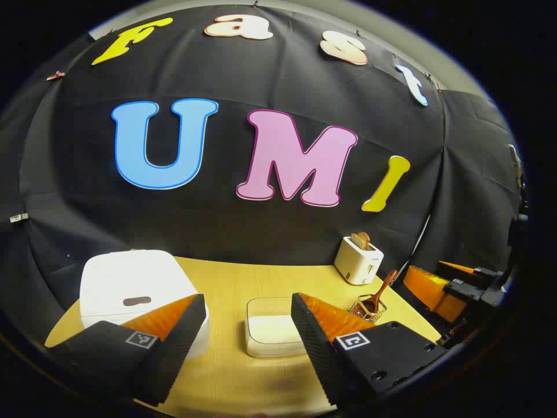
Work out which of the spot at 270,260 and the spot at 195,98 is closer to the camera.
the spot at 195,98
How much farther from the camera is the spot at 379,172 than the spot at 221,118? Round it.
18 cm
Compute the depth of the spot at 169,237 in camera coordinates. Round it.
58 cm
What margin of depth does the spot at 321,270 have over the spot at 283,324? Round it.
37 cm
